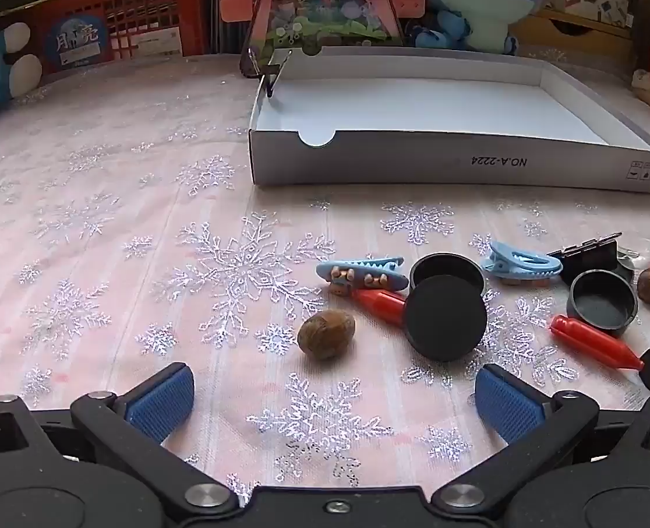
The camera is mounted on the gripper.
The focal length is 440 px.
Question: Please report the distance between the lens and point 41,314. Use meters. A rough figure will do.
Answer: 0.18 m

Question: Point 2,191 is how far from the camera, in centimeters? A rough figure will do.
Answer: 27 cm

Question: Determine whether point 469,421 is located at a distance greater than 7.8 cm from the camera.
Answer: yes

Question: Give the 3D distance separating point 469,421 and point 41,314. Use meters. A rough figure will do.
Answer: 0.19 m

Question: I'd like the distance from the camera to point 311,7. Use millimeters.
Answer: 407 mm

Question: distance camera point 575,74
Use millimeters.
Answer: 479 mm

